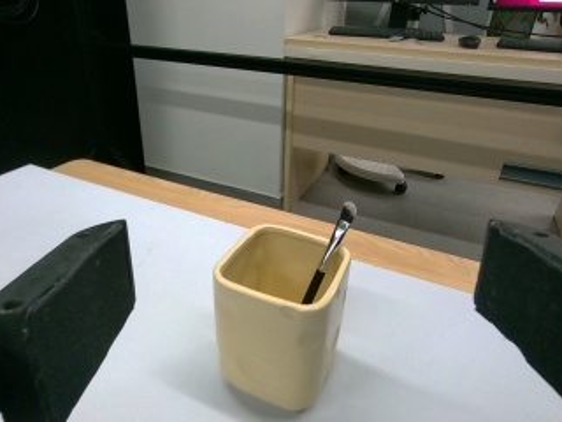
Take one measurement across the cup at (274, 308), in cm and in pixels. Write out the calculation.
Actual size ≈ 12.7 cm
Edges: (258, 398), (290, 229)
Size in the image = √((290 - 258)² + (398 - 229)²) = 172 px
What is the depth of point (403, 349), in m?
0.336
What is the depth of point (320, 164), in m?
2.061
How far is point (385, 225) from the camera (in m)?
1.682
